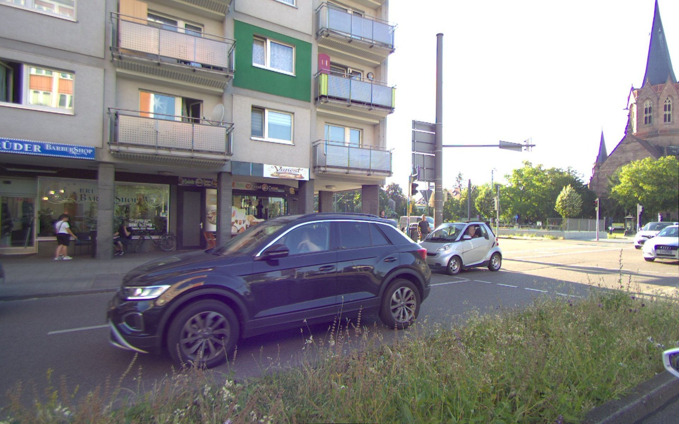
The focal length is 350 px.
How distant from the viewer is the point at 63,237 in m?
11.3

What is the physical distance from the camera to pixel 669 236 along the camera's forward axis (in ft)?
43.5

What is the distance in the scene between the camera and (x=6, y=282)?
16.3ft

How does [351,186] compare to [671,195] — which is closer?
[351,186]

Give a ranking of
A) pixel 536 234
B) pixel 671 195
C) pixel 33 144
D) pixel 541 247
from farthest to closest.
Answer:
1. pixel 671 195
2. pixel 536 234
3. pixel 541 247
4. pixel 33 144

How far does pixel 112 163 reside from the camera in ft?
39.8

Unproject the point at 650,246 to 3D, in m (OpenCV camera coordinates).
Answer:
(11.96, 1.21, 13.49)

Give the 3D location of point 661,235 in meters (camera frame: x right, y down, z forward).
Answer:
(12.33, 0.79, 13.46)

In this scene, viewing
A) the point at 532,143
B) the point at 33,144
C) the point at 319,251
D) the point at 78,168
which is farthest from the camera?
the point at 532,143

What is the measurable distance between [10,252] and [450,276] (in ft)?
28.9

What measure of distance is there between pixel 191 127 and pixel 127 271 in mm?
5029

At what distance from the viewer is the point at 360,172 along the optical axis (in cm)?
1561

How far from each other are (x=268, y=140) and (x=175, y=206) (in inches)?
196

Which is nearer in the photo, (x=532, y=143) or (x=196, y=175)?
(x=196, y=175)

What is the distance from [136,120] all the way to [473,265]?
11.8m

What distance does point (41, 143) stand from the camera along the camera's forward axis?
10303 mm

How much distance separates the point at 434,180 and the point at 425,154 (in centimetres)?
157

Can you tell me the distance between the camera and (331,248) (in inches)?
190

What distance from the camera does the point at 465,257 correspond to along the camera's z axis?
34.4 ft

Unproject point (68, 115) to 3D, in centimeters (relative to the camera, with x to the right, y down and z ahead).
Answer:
(-843, -293, 1072)

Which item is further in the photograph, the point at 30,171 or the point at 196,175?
the point at 196,175

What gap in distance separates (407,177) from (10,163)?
49.0ft

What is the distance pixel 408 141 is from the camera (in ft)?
63.1
